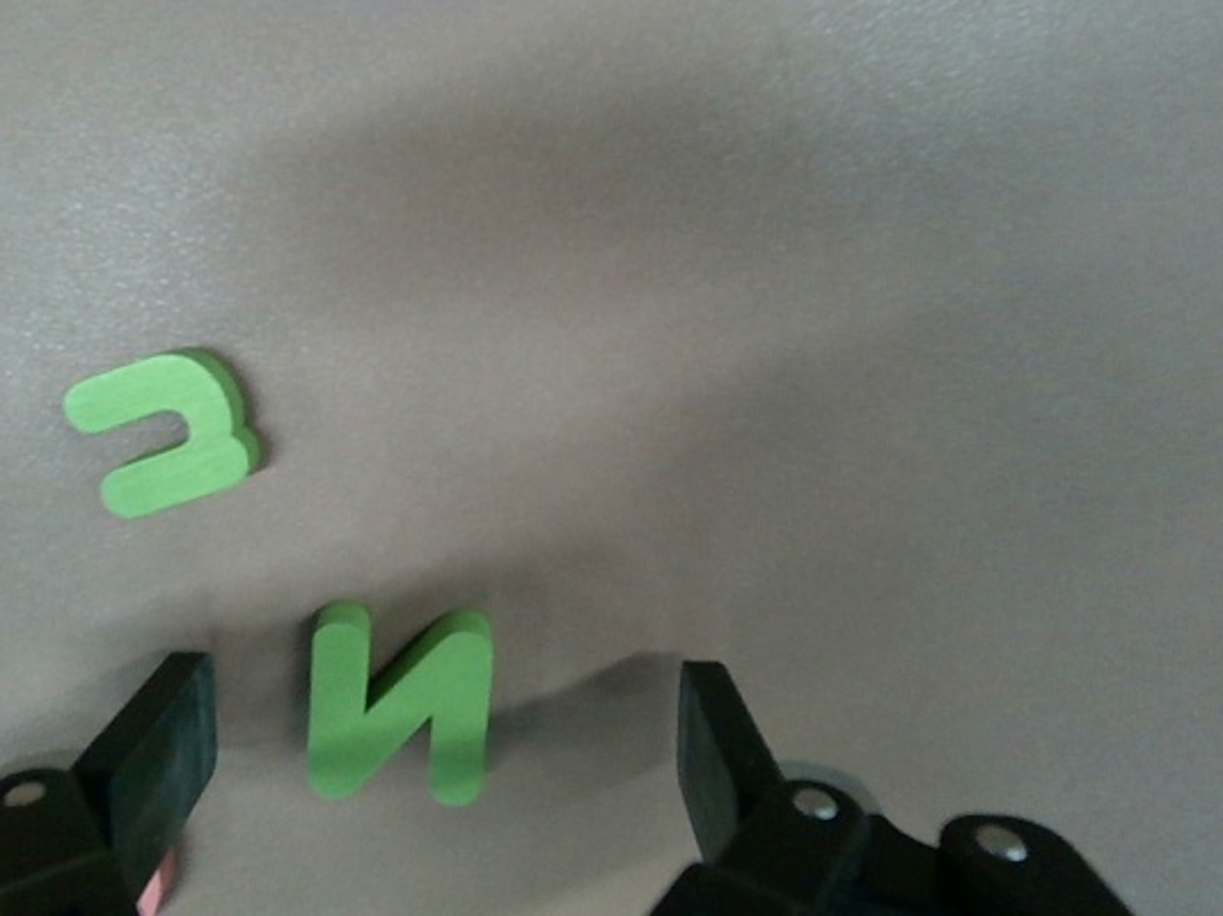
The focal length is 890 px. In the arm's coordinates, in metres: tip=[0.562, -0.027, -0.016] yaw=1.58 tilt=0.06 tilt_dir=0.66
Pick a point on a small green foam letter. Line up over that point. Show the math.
Small green foam letter: at (440, 676)
Where the gripper would land: (446, 711)
Offset right in the picture ≈ 0.000 m
Offset up in the picture ≈ 0.015 m
Picture right, in the arm's axes = (cos(yaw), sin(yaw)) = (cos(1.58), sin(1.58)) = (-0.009, 1.000)
Picture up, in the arm's axes = (-sin(yaw), cos(yaw)) = (-1.000, -0.009)
Move = offset right × picture right + offset up × picture up = 0.000 × (-0.009, 1.000) + 0.015 × (-1.000, -0.009) = (-0.015, 0.000) m
New position = tip + move = (0.562, -0.027) + (-0.015, 0.000) = (0.547, -0.027) m
Length of the move = √((-0.015)² + 0.000²) = 0.015 m
Lined up already (within 0.02 m)? 0.015 < 0.02, so yes
